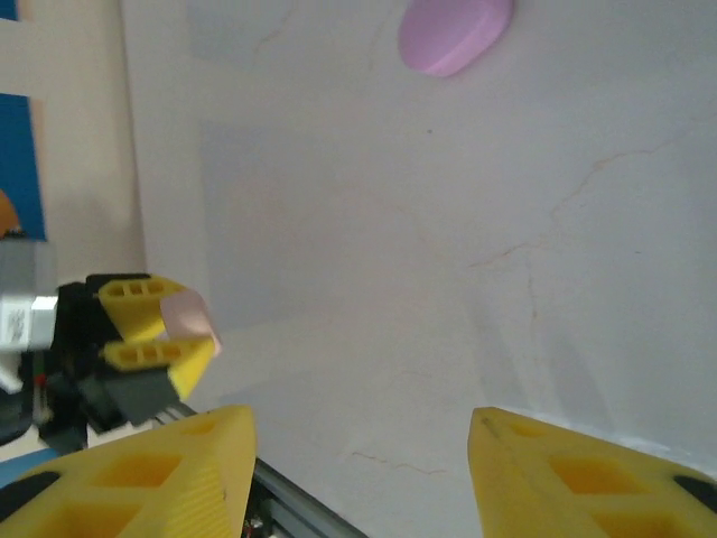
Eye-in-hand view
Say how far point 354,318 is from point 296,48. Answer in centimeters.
21.8 cm.
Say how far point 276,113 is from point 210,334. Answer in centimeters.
20.2 cm.
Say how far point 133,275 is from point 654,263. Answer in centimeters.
29.4 cm.
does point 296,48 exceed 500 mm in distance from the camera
No.
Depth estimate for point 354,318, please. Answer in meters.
0.327 m.
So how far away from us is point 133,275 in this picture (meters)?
0.293 m.
